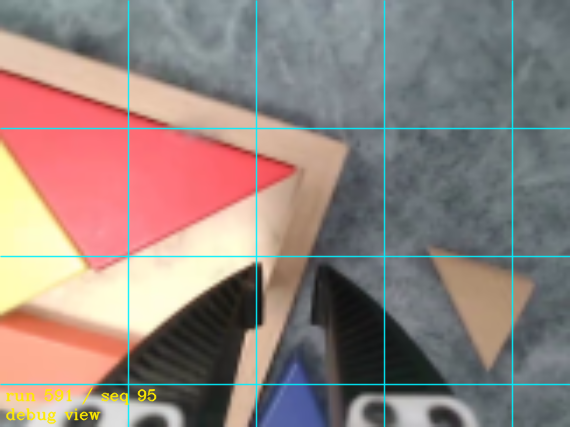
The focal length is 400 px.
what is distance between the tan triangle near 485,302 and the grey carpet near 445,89 2.7 inches
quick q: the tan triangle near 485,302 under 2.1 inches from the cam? no
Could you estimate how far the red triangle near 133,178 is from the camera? 4.6 inches
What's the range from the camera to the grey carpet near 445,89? 4.7 inches
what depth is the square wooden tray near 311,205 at 4.8 inches
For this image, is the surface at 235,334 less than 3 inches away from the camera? no
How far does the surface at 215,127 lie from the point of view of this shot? 4.5 inches
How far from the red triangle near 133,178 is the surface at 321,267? 2.4 inches
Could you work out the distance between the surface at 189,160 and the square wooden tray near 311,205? 1.5 inches
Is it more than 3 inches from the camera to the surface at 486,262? yes
